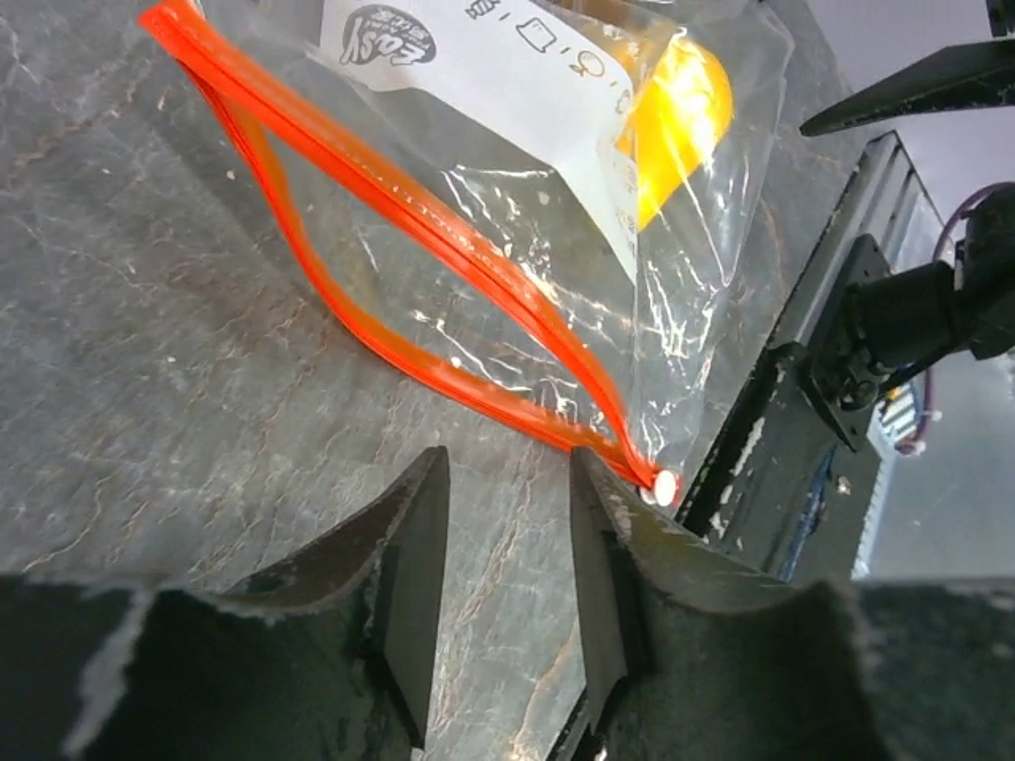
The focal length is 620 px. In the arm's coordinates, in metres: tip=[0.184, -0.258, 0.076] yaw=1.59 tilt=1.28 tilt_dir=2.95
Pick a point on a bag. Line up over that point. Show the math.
Bag: pixel (593, 167)
Spot straight below the gripper: (386, 495)
Error right in the image: about 0.017 m
Error up in the image: about 0.082 m
Image right, in the arm's axes = (cos(yaw), sin(yaw)) = (cos(1.59), sin(1.59)) = (-0.019, 1.000)
Image up, in the arm's axes = (-sin(yaw), cos(yaw)) = (-1.000, -0.019)
Move = error right * image right + error up * image up = 0.017 * (-0.019, 1.000) + 0.082 * (-1.000, -0.019) = (-0.082, 0.015) m
New position = tip + move = (0.184, -0.258) + (-0.082, 0.015) = (0.102, -0.243) m
Distance to move = sqrt((-0.082)^2 + 0.015^2) = 0.083 m
Lined up to begin with (within 0.02 m)? 0.083 >= 0.02, so no
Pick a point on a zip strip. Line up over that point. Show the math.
Zip strip: pixel (219, 70)
Spot straight below the gripper: (386, 495)
Error right in the image: about -0.077 m
Error up in the image: about 0.072 m
Image right, in the arm's axes = (cos(yaw), sin(yaw)) = (cos(1.59), sin(1.59)) = (-0.019, 1.000)
Image up, in the arm's axes = (-sin(yaw), cos(yaw)) = (-1.000, -0.019)
Move = error right * image right + error up * image up = -0.077 * (-0.019, 1.000) + 0.072 * (-1.000, -0.019) = (-0.071, -0.078) m
New position = tip + move = (0.184, -0.258) + (-0.071, -0.078) = (0.113, -0.336) m
Distance to move = sqrt((-0.071)^2 + (-0.078)^2) = 0.105 m
Lined up to begin with (within 0.02 m)? 0.105 >= 0.02, so no
